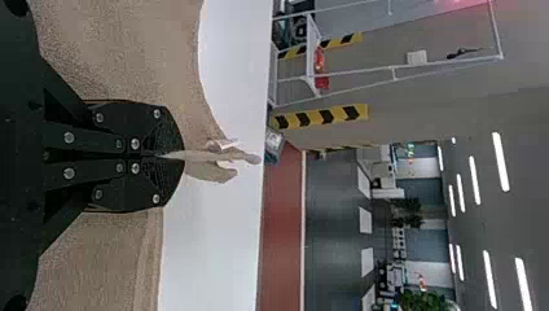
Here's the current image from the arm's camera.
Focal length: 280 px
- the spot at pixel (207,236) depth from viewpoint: 0.340 metres.
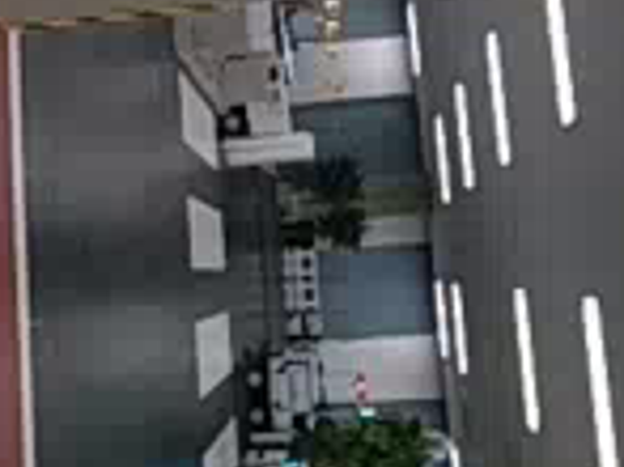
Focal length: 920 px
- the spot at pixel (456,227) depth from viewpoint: 9.619 metres.
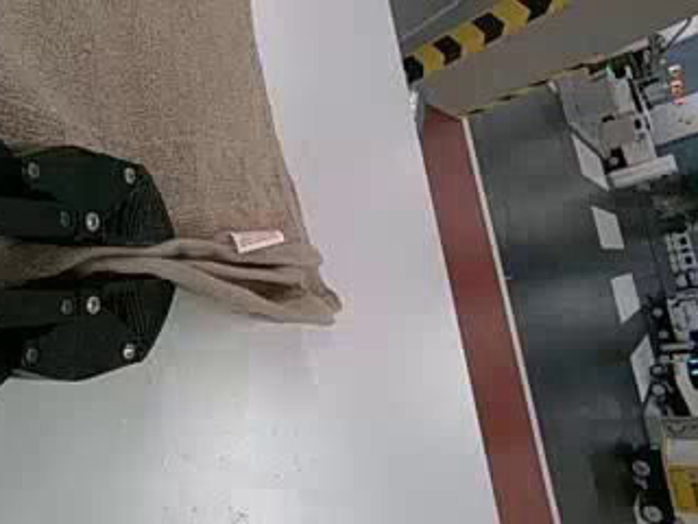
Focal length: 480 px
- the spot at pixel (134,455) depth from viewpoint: 0.186 metres.
